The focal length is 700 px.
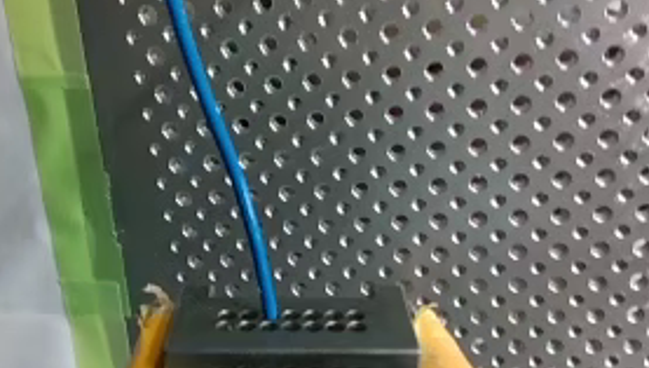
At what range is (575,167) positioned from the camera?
36.1 centimetres

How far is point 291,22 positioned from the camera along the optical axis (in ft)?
1.168

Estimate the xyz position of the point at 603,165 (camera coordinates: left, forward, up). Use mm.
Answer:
(-136, 359, 9)

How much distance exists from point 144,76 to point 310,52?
0.297ft

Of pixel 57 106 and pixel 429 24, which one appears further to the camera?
pixel 57 106

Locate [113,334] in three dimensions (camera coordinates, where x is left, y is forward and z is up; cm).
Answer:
(13.4, 43.4, -9.5)

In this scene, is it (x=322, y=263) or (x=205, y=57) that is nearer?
(x=205, y=57)

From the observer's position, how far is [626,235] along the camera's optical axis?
1.218ft

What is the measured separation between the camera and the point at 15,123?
39.2cm

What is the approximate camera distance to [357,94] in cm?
36.1

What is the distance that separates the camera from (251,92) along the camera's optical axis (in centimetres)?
36.7

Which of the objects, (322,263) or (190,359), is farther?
(322,263)

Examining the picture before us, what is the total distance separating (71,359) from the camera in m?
0.447

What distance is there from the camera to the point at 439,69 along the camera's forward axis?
1.170 ft

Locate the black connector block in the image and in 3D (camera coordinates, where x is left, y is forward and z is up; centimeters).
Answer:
(294, 350), at (0.5, 11.1, -2.7)

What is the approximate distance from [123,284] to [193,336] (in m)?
0.323

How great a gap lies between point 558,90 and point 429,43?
6.5 centimetres

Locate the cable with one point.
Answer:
(219, 127)

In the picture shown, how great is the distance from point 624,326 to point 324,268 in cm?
16.5
